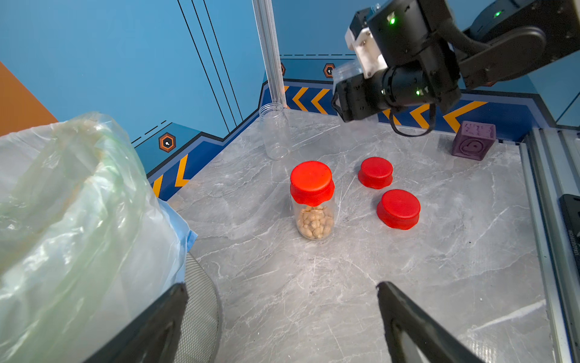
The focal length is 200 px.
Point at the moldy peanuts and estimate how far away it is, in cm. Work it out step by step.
Pixel: (314, 223)
Opposite edges: (297, 225), (333, 220)
Span in pixels = sqrt((333 - 297)^2 + (225 - 220)^2) = 36 px
Actual span ≈ 6.6 cm
Depth = focal length * actual span / span in pixels = 200 * 6.6 / 36 = 36.7 cm
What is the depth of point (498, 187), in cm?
39.8
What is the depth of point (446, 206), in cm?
39.0
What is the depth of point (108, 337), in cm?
13.3
